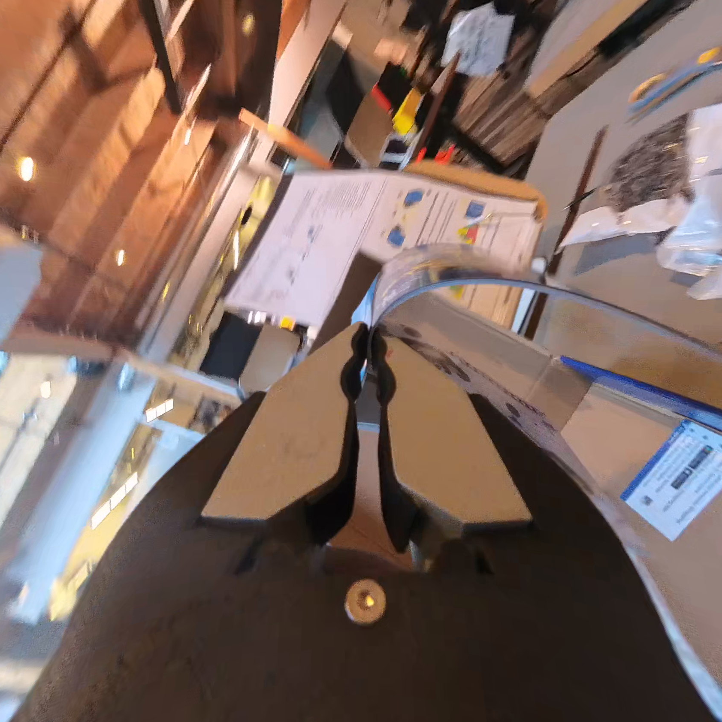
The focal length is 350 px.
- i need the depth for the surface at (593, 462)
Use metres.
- Roughly 0.341 m.
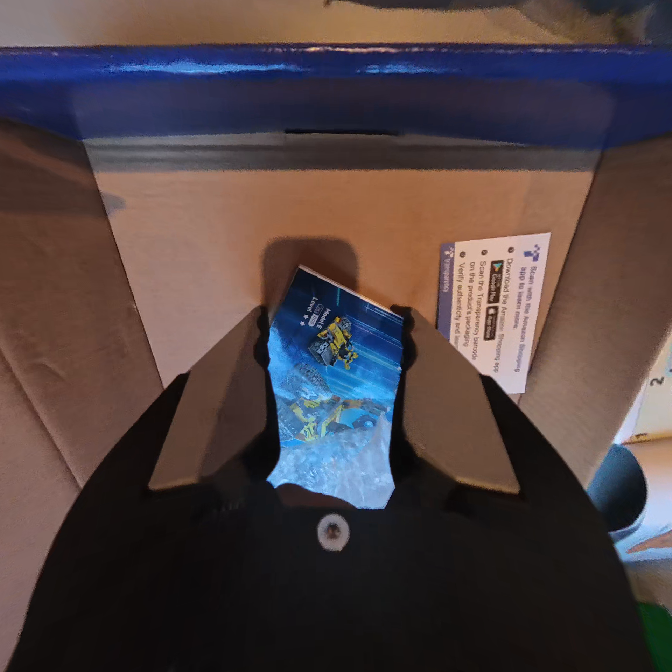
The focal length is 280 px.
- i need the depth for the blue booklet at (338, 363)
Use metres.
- Roughly 0.155 m.
